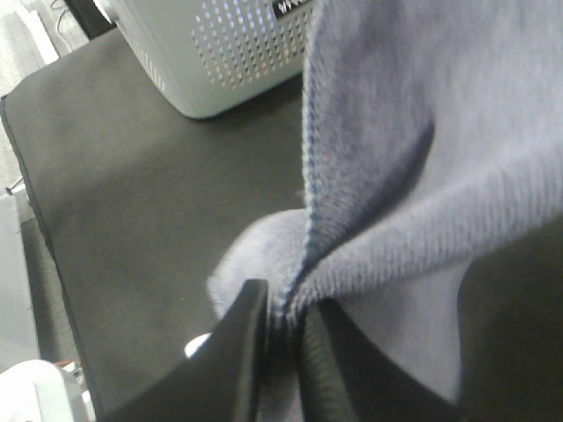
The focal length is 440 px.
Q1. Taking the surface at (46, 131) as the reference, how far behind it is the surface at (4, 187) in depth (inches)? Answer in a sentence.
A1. The distance from the camera to the surface at (4, 187) exceeds that to the surface at (46, 131) by 27.2 inches.

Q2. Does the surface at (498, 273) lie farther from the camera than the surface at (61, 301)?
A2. no

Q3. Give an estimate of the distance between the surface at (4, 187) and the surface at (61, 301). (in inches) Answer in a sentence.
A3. distance from the surface at (4, 187) to the surface at (61, 301) is roughly 40.9 inches

